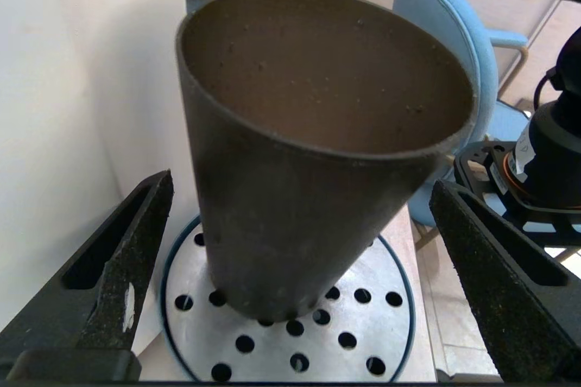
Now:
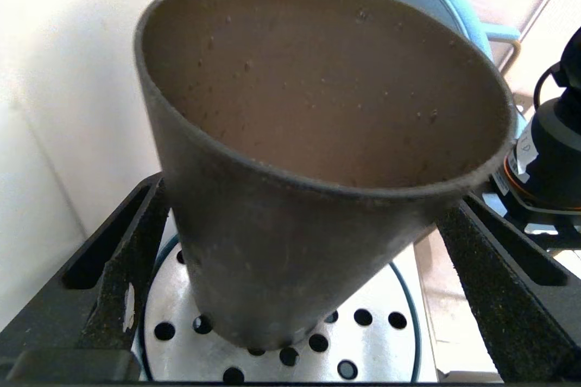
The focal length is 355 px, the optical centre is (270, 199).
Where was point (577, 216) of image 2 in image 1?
[575, 215]
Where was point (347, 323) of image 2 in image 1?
[347, 300]
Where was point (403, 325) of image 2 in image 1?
[399, 303]
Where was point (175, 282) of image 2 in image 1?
[193, 261]
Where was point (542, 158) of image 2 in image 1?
[539, 159]
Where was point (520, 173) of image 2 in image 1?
[519, 173]
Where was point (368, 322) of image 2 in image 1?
[368, 300]
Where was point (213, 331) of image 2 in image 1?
[227, 304]
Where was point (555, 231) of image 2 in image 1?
[553, 229]
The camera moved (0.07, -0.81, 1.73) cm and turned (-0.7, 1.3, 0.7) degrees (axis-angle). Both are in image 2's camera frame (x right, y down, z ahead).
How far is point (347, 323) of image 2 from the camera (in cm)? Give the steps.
In image 1: (347, 300)
Lens distortion: small
With the camera's turn undone = (347, 300) rotated by (0.7, -1.3, -0.7) degrees = (340, 294)
Disparity in y = 294 - 323 = -29 px
Pixels from centre = 294 - 199 = 95 px
Depth = (focal length * move down - pixels from centre * move ahead) / disparity = (355 * (-0.81) - 95 * 1.73) / (-29) = (-287.55 - 164.35) / (-29) = -451.9 / (-29) = 15.6 cm
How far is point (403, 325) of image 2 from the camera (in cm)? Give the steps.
In image 1: (399, 303)
Lens distortion: small
With the camera's turn undone = (399, 303) rotated by (0.7, -1.3, -0.7) degrees = (391, 296)
Disparity in y = 296 - 325 = -29 px
Pixels from centre = 296 - 199 = 97 px
Depth = (focal length * move down - pixels from centre * move ahead) / disparity = (355 * (-0.81) - 97 * 1.73) / (-29) = (-287.55 - 167.81) / (-29) = -455.36 / (-29) = 15.7 cm
